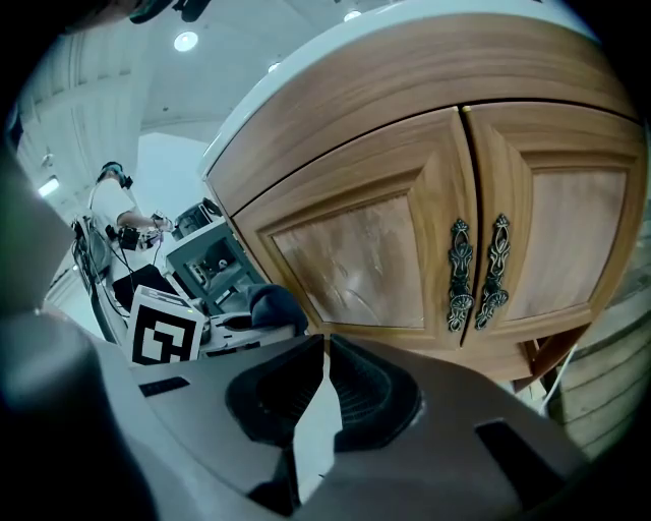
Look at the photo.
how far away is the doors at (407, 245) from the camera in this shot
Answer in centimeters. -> The distance from the camera to the doors at (407, 245) is 13.3 cm.
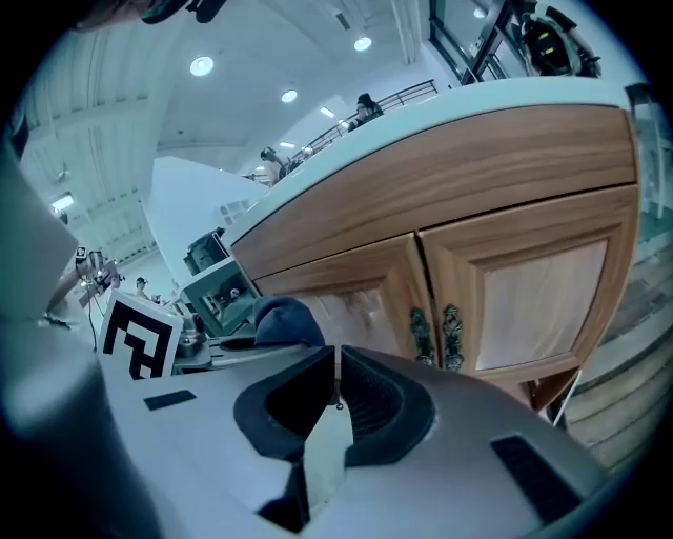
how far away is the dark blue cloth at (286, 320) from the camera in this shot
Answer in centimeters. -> The distance from the camera to the dark blue cloth at (286, 320) is 16.5 cm.
